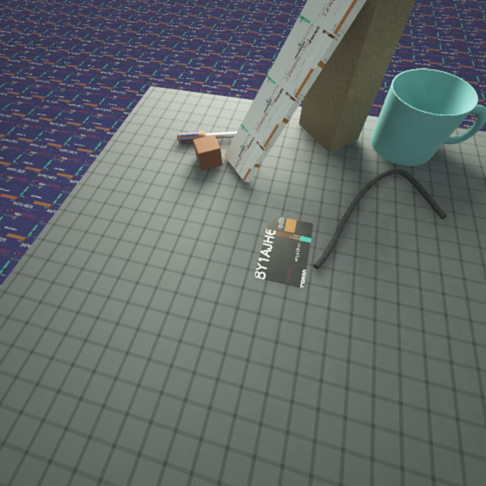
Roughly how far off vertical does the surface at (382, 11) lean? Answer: 0 degrees
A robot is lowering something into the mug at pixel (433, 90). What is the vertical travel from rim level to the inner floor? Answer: 7.4cm
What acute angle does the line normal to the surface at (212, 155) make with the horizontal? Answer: 1 degree
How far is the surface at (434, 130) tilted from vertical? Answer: 4 degrees
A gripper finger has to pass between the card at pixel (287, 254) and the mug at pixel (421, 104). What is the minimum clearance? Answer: 16.0cm
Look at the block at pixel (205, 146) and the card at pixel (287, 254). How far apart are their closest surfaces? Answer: 10.9cm
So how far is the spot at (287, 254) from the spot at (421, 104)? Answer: 30.4cm
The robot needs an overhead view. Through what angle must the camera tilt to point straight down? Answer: 30 degrees
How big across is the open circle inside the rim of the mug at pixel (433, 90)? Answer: 9.5cm
